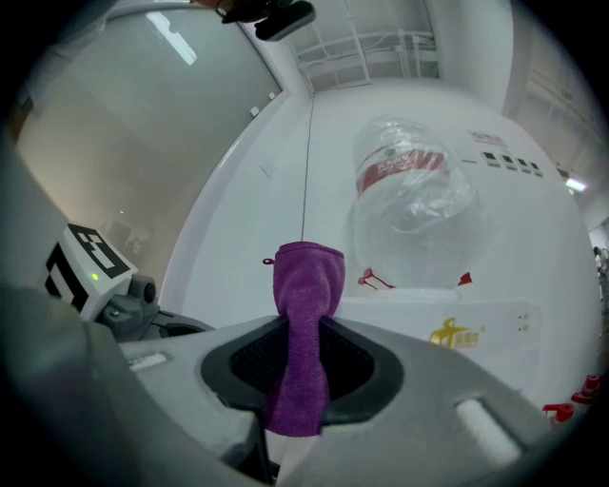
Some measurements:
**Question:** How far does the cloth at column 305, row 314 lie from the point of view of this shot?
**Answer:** 9.5 cm

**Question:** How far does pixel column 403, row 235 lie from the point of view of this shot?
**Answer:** 18.3 cm

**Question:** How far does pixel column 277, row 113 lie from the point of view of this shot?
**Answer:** 80.0 cm

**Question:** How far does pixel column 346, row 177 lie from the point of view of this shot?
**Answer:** 57.3 cm

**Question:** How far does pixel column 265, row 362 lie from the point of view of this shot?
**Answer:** 7.0 cm

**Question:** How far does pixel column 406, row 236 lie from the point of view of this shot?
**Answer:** 18.0 cm

